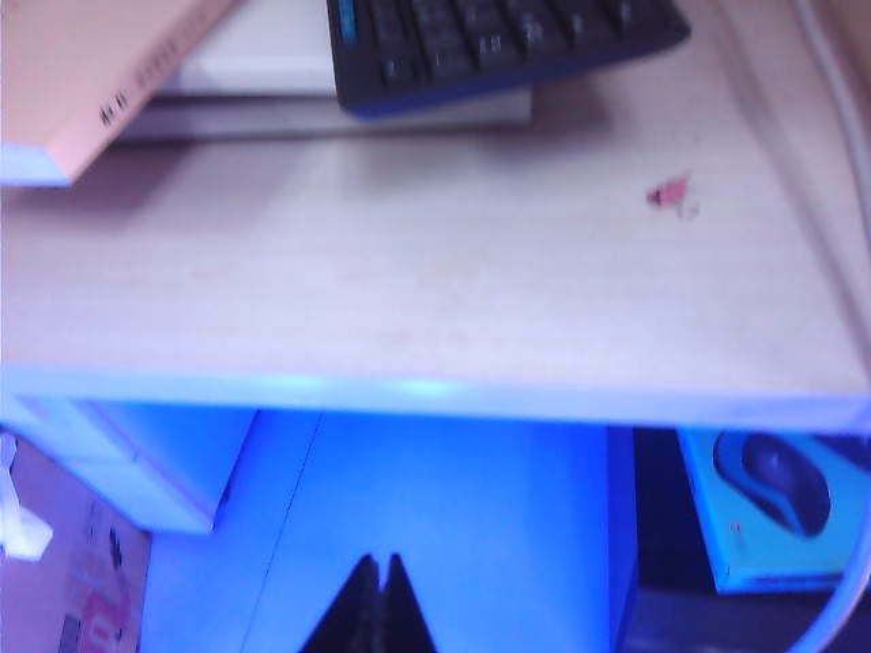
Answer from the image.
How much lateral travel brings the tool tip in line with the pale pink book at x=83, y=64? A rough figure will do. Left by 17 centimetres
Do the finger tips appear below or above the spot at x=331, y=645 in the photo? Above
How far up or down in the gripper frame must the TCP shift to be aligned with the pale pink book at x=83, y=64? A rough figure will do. Up by 3 centimetres
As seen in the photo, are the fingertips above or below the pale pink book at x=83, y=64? Below
